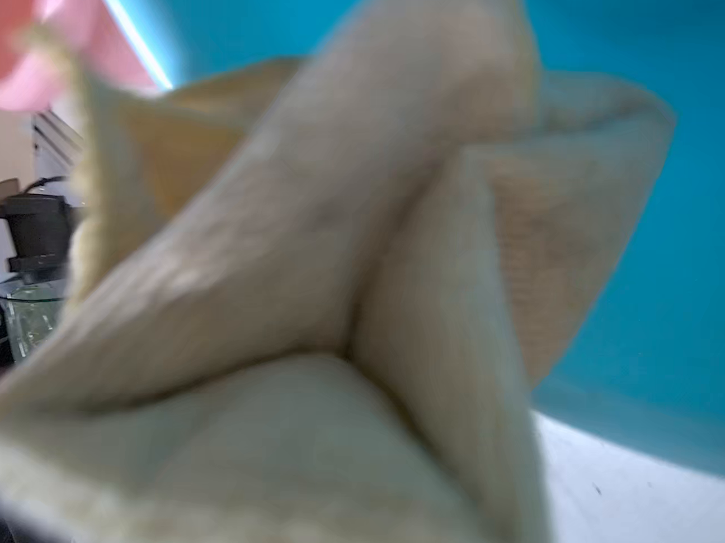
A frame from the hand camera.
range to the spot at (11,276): 0.333 m
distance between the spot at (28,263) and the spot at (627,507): 0.511 m
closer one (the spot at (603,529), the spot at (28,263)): The spot at (603,529)
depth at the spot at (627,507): 0.236 m
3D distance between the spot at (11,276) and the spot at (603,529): 0.514 m
